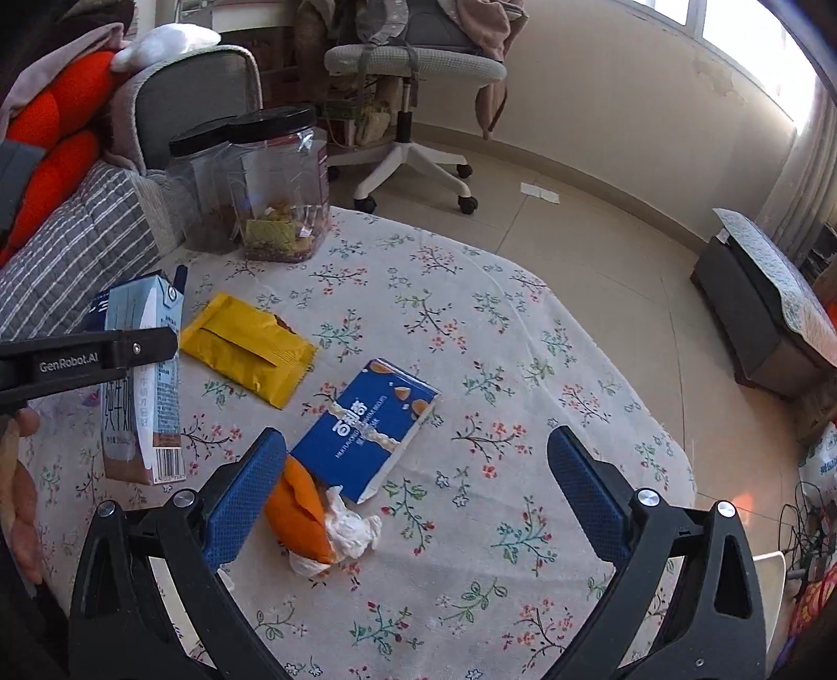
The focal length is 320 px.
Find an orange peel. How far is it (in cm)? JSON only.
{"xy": [300, 508], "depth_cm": 14.9}
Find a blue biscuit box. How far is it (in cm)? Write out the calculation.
Location: (365, 418)
Edges: (331, 403), (403, 452)
Size in pixels = √((403 − 331)² + (452 − 403)²) = 87 px
Actual size ≈ 5.8 cm
Depth = focal length × actual size / size in pixels = 320 × 5.8 / 87 = 21.3 cm
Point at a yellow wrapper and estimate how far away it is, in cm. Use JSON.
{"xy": [246, 347], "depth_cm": 23.8}
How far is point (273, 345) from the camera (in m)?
0.246
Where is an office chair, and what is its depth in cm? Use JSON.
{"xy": [414, 68], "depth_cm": 55.6}
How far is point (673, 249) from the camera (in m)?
1.119
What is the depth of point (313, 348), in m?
0.254
